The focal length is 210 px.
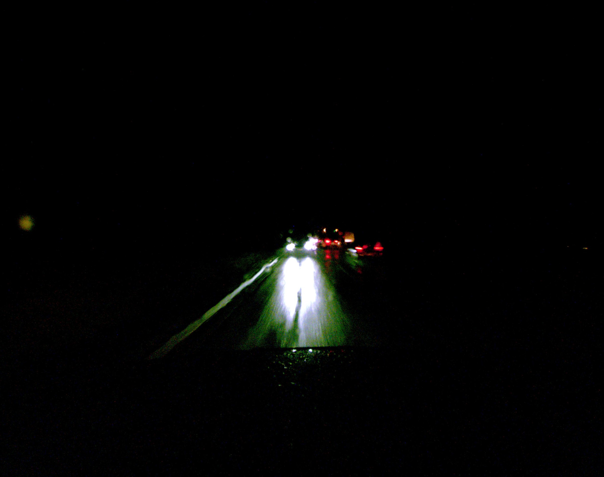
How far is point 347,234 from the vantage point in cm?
3585

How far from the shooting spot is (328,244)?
90.5 feet

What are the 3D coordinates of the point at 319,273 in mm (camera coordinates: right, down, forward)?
(778, 1507, 9913)

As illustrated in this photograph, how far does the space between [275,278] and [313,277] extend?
5.25ft

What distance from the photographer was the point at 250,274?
29.4ft

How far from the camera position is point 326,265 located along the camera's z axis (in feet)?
41.4

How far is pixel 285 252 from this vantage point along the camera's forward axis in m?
22.4

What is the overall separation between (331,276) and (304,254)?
36.3 feet

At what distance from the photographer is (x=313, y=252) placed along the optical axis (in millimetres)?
24195

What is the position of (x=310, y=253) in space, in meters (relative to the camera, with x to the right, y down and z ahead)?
(0.81, 1.32, 22.03)

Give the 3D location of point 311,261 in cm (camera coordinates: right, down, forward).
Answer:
(61, 144, 1482)

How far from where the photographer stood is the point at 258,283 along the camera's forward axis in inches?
308

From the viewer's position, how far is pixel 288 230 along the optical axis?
6458 centimetres

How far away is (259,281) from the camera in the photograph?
8.46 metres

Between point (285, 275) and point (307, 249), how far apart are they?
32.7 feet
